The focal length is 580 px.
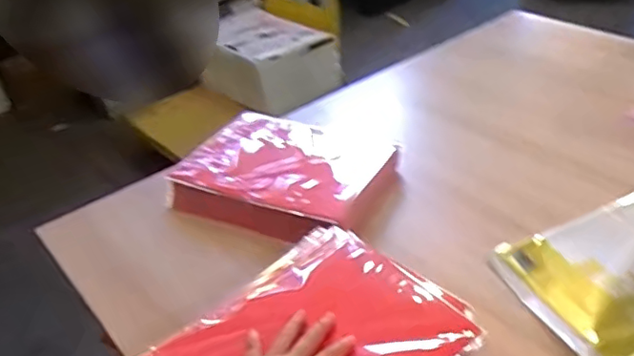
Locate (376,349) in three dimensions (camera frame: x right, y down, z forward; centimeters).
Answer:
(5.9, 17.0, 57.3)

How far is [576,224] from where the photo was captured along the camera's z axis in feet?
2.506

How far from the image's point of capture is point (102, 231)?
89.9 centimetres

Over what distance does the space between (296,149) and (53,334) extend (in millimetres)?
1347

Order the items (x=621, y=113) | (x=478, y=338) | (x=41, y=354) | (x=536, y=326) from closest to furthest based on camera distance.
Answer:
(x=478, y=338), (x=536, y=326), (x=621, y=113), (x=41, y=354)

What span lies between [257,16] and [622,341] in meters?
2.028

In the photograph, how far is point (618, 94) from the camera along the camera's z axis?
97.7 centimetres

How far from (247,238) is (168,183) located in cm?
14.3

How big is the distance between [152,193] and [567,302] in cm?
59.9

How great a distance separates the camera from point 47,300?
1854mm

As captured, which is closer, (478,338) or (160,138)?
(478,338)

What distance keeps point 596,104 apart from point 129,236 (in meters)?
0.799

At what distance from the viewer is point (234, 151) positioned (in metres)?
0.899

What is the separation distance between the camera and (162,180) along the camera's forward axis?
0.896 metres

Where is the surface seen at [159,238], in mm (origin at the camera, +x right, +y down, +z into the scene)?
(-235, 90, 893)

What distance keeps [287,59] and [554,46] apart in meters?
1.335

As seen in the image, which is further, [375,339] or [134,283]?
[134,283]

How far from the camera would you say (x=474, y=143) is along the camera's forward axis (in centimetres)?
97.4

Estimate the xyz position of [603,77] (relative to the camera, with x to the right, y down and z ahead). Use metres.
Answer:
(0.519, -0.182, 1.016)

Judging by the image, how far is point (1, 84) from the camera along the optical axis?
2.402 m

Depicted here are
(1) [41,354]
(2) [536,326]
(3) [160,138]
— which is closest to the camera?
(2) [536,326]

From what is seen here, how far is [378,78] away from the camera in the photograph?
3.821 feet

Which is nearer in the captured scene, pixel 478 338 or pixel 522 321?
pixel 478 338
